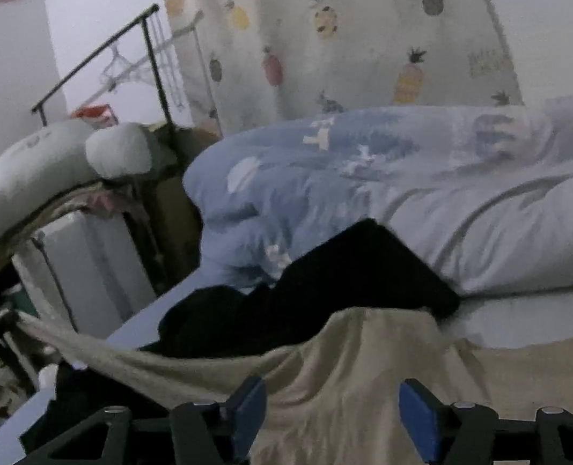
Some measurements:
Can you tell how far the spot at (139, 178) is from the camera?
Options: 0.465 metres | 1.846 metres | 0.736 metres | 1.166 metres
1.166 metres
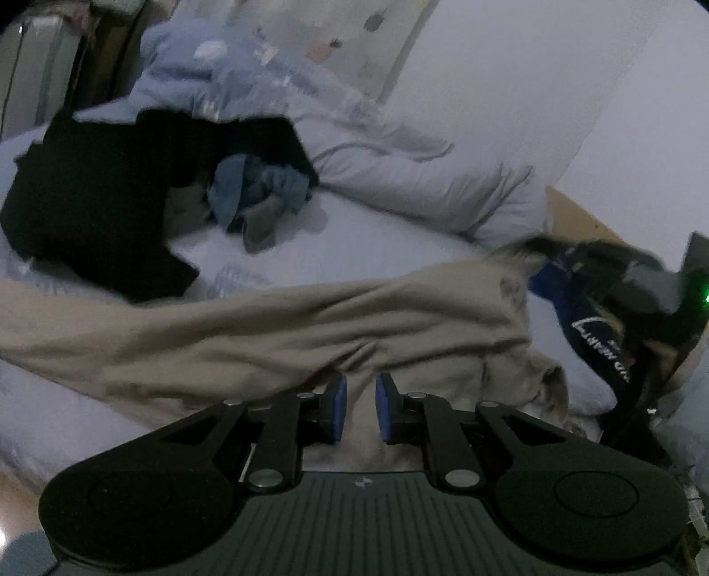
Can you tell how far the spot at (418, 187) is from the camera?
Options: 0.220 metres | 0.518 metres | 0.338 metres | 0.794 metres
0.794 metres
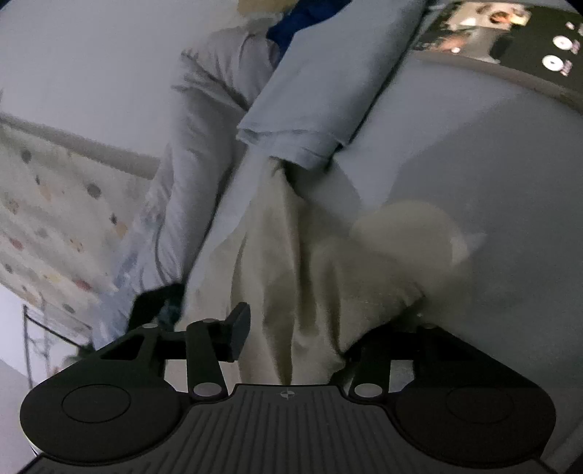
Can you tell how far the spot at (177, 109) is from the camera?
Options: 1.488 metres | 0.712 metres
0.712 metres
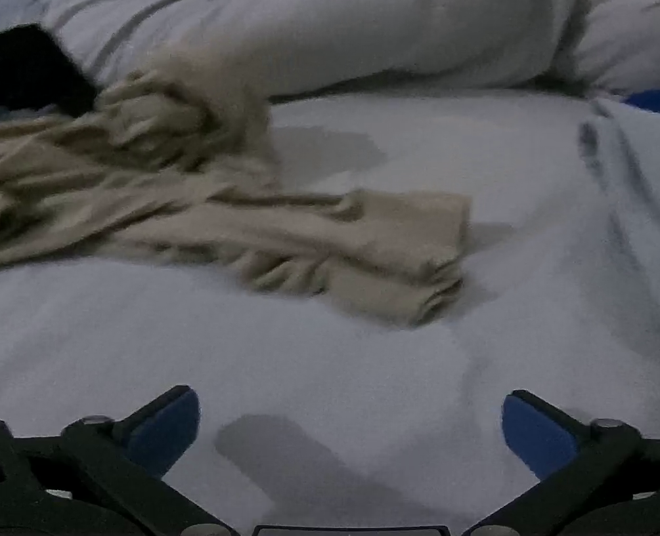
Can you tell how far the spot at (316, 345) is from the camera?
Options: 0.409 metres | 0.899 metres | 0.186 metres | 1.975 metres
0.186 metres
